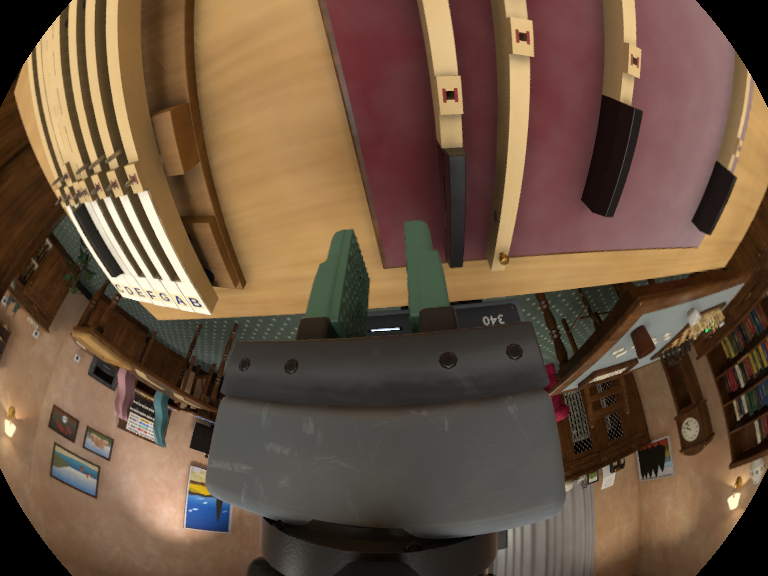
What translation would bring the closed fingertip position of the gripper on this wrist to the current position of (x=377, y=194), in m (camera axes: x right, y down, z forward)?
(-0.005, -0.051, 0.049)

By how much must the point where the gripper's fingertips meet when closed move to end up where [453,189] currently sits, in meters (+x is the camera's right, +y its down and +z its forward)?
(0.040, -0.040, 0.008)

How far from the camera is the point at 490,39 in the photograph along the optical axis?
0.089 m

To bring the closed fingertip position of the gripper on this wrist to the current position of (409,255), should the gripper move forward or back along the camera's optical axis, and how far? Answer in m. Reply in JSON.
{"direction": "back", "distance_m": 0.032}

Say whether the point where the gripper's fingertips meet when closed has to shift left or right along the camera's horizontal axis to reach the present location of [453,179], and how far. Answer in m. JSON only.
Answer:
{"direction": "right", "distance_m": 0.039}

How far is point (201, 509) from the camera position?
1.989 meters

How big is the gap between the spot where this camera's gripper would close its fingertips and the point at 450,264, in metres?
0.074

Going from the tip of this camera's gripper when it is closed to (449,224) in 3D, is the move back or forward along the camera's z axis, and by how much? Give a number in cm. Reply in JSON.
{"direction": "forward", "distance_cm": 3.1}

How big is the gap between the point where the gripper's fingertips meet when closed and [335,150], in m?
0.092

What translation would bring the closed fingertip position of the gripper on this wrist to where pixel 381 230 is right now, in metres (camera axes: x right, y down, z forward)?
(-0.003, -0.029, 0.075)

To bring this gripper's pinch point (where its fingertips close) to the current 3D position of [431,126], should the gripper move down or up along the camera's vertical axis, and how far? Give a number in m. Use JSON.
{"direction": "up", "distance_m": 0.085}

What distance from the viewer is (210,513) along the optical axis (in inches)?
81.19

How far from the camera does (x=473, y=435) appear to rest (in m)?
0.047

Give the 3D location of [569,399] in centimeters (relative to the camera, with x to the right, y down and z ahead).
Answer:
(271.1, 163.0, 280.1)

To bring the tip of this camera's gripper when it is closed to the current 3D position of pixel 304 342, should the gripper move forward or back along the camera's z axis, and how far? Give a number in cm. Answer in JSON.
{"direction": "back", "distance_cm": 5.8}

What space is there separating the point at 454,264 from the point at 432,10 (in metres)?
0.168

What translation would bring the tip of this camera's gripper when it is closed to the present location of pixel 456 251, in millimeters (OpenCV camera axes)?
(51, -8, 45)

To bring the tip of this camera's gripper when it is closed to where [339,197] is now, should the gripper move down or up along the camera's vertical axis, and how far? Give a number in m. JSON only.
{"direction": "up", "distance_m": 0.054}
